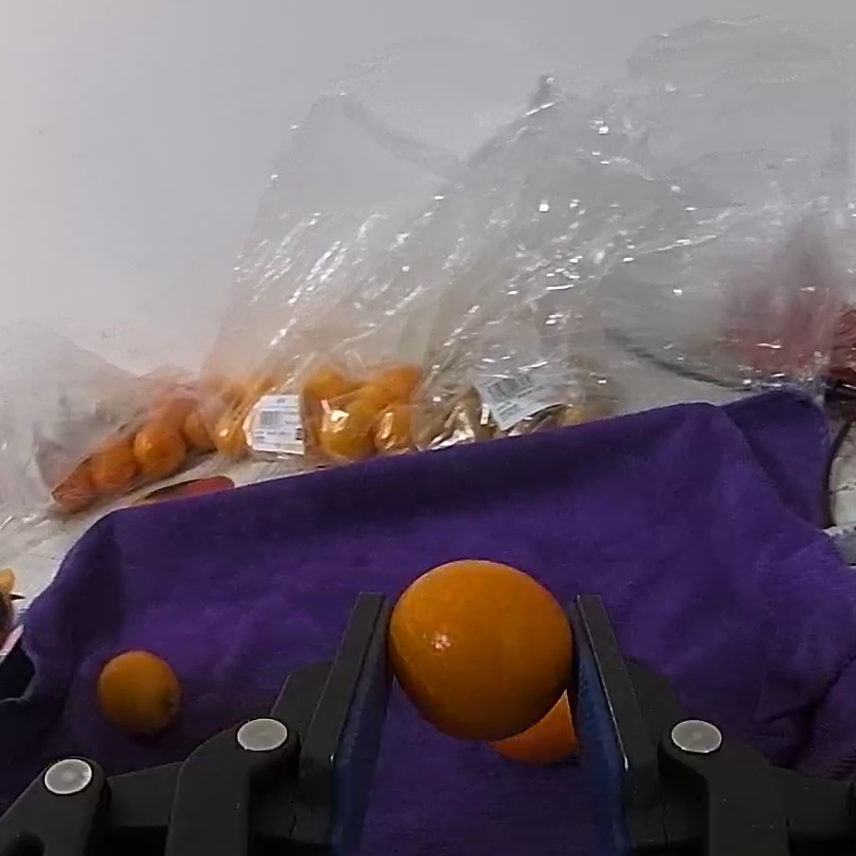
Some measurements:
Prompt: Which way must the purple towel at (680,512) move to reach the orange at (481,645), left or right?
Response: Left

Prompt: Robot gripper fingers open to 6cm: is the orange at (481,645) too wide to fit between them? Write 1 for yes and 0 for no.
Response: 0

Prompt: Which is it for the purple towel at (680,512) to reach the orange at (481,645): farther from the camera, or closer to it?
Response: Closer

